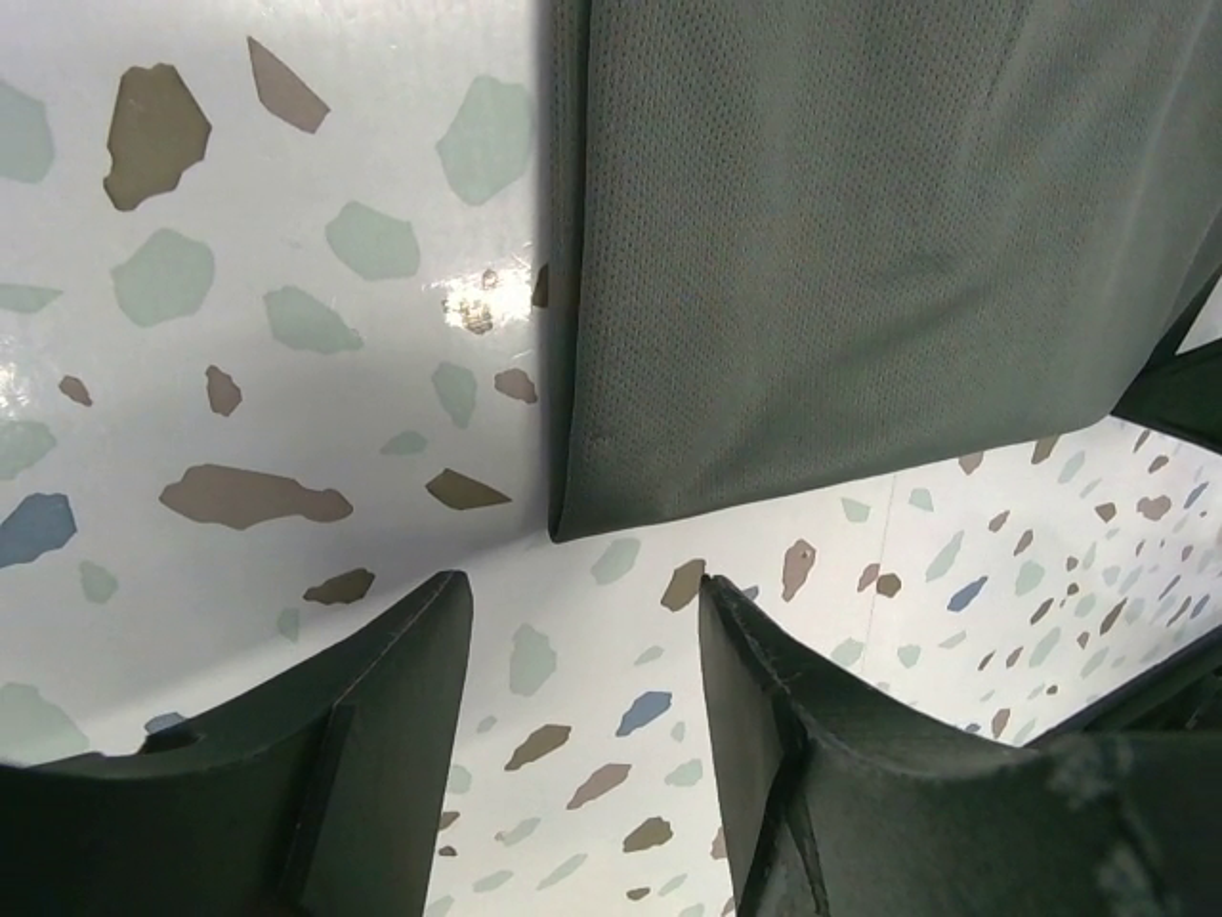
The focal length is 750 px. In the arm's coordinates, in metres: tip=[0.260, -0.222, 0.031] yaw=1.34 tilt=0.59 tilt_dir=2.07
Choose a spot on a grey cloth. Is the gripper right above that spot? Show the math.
Grey cloth: at (871, 237)
Going straight down, the gripper lands at: (539, 532)
Error right in the picture ~ 0.081 m
Error up in the picture ~ 0.060 m
Picture right, in the arm's axes = (cos(yaw), sin(yaw)) = (cos(1.34), sin(1.34)) = (0.229, 0.973)
Picture up, in the arm's axes = (-sin(yaw), cos(yaw)) = (-0.973, 0.229)
Move = error right * picture right + error up * picture up = 0.081 * (0.229, 0.973) + 0.060 * (-0.973, 0.229) = (-0.040, 0.093) m
Goal = tip + move = (0.260, -0.222) + (-0.040, 0.093) = (0.220, -0.129) m
Distance to move = sqrt((-0.040)**2 + 0.093**2) = 0.101 m
Lined up (within 0.02 m)? 0.101 >= 0.02, so no
